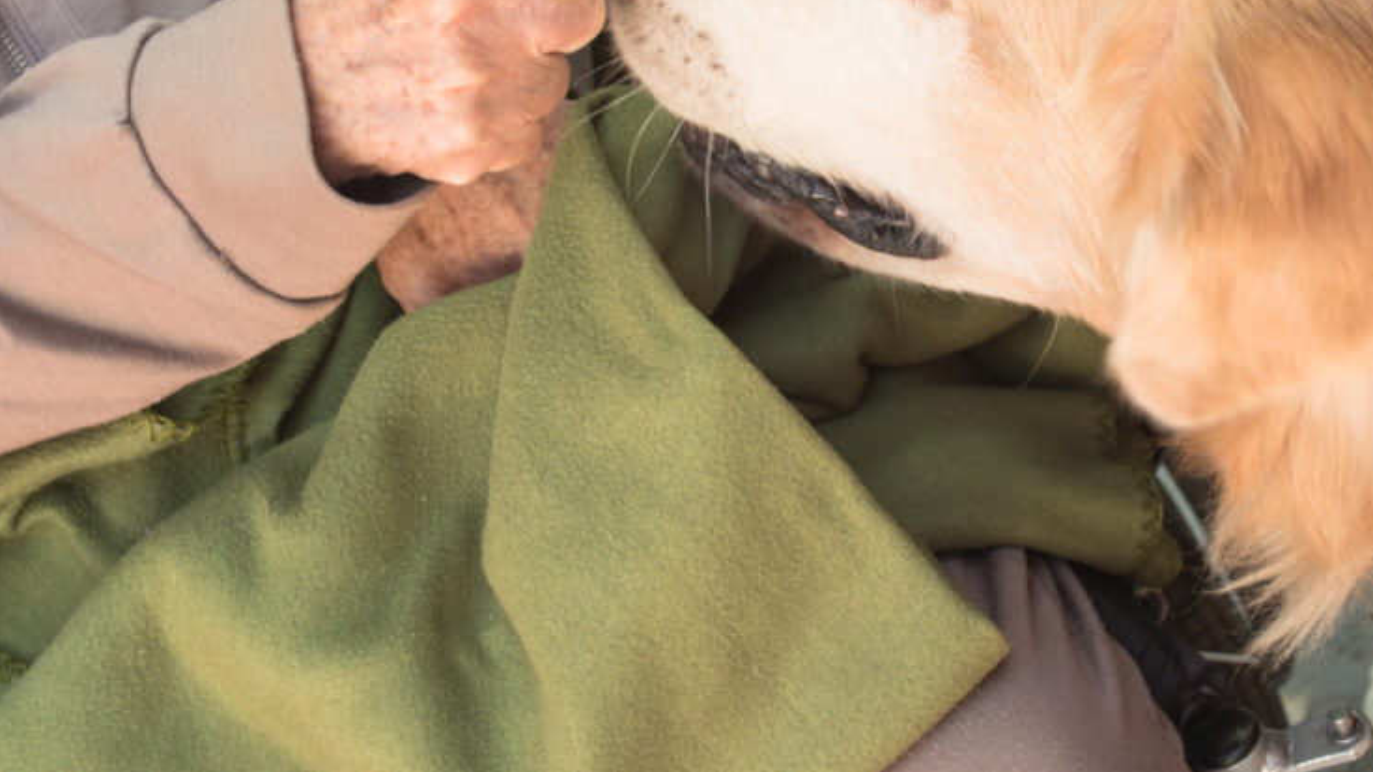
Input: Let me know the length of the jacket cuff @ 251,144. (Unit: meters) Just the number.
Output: 0.118
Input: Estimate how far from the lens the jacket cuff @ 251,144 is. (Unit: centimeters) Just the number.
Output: 89.7
